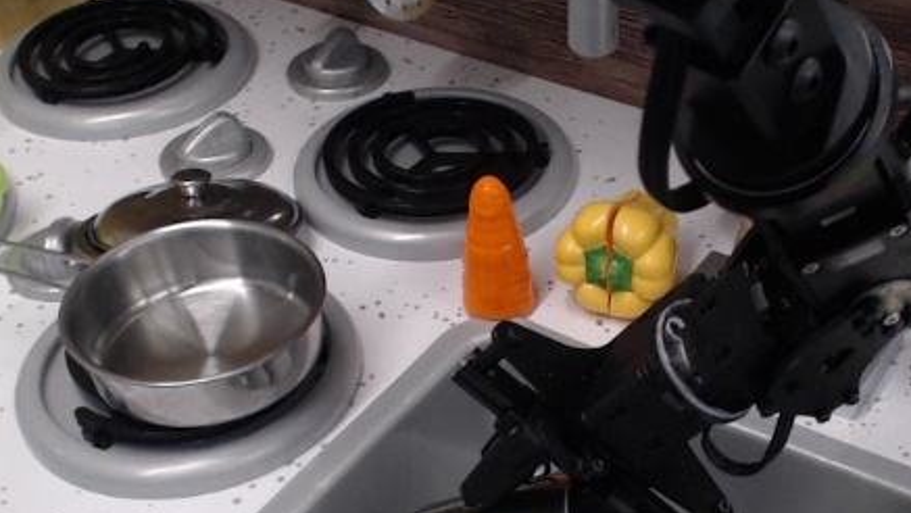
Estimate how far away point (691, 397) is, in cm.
36.5
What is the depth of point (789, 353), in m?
0.344
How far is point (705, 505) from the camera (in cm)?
41.5
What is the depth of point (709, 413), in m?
0.368
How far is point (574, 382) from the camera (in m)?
0.405
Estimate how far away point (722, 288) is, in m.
0.363
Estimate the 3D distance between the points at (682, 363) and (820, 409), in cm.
4.4
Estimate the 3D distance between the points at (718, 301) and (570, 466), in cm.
8.8
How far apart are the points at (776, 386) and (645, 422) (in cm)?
5.1
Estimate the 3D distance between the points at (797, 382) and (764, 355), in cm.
1.2
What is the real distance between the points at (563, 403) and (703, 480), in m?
0.056
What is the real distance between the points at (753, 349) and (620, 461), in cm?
7.0
